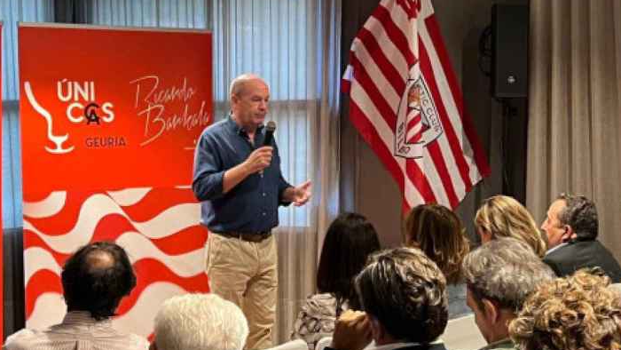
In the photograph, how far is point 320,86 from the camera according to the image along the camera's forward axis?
20.1ft

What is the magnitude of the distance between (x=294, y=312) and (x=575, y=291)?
4339 millimetres

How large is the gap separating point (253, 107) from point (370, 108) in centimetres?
97

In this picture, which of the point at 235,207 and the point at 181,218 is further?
the point at 181,218

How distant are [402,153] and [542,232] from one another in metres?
0.96

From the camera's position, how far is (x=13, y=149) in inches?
245

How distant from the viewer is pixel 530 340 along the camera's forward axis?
1.91 metres

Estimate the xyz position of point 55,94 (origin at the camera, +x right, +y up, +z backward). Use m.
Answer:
(-1.33, 0.42, -5.28)

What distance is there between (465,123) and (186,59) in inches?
64.0

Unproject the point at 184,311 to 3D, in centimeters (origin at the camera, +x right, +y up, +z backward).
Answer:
(-26, -28, -207)

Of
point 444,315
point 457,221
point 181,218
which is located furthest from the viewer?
point 181,218

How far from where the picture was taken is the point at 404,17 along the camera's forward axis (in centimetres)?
548

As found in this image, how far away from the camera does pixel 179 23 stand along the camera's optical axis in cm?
639

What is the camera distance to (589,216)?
13.9 feet

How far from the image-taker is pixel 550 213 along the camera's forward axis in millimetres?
4413

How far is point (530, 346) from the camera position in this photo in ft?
6.27

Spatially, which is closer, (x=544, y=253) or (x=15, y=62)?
(x=544, y=253)

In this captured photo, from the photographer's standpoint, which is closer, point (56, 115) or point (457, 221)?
point (457, 221)

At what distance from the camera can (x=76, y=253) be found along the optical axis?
292 centimetres

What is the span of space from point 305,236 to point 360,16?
1.37 meters

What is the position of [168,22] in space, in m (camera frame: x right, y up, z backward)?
(-0.90, 0.96, -6.43)

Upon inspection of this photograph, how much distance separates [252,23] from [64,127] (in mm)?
1479

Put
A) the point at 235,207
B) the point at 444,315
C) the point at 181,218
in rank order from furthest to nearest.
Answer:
1. the point at 181,218
2. the point at 235,207
3. the point at 444,315
